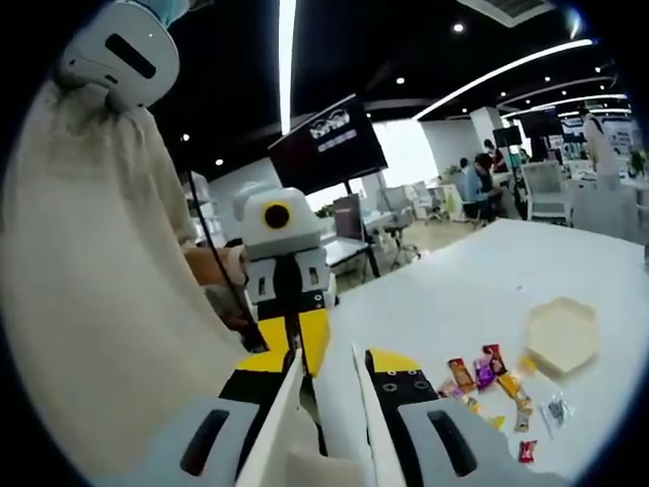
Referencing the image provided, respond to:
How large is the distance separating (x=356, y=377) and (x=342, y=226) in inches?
34.39

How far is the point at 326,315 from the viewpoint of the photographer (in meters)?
0.15

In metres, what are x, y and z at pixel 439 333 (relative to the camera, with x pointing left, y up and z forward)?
(-0.265, -0.196, 0.436)

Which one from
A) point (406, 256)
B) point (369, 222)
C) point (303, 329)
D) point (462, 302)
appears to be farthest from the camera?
point (406, 256)

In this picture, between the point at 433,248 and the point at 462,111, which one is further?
the point at 462,111

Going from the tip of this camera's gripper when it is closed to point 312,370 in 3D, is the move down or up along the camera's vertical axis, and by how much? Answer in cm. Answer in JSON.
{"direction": "down", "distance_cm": 1.8}

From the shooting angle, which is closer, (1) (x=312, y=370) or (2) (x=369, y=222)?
(1) (x=312, y=370)

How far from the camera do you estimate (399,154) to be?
15.868ft

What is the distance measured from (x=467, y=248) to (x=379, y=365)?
3.027 feet

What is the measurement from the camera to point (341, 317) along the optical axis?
68.0 centimetres

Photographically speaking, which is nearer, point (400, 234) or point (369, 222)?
point (369, 222)

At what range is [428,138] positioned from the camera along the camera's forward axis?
480.5 cm

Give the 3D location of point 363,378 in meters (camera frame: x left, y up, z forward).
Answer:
(-0.014, -0.052, 0.076)

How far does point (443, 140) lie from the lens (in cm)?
482.0

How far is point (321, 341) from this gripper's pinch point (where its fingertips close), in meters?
0.02

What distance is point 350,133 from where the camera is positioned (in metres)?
0.80

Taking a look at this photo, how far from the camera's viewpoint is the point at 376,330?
0.55 m

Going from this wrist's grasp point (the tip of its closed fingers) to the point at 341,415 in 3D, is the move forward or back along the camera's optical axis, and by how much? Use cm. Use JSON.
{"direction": "forward", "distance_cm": 19.1}

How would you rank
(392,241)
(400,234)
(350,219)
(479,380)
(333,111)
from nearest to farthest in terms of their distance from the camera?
(479,380) < (333,111) < (350,219) < (392,241) < (400,234)

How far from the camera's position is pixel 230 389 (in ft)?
0.21

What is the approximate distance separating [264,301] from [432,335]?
1.435 feet

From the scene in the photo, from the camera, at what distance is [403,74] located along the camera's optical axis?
2.55 meters

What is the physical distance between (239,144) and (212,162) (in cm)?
86.8

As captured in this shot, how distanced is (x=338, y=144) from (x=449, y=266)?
68.5 cm

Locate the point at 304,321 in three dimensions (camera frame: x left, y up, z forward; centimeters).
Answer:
(1.6, -4.9, 14.4)

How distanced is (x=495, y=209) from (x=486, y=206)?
0.14 meters

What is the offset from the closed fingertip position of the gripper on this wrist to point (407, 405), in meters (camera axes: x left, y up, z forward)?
(-0.016, 0.003, -0.072)
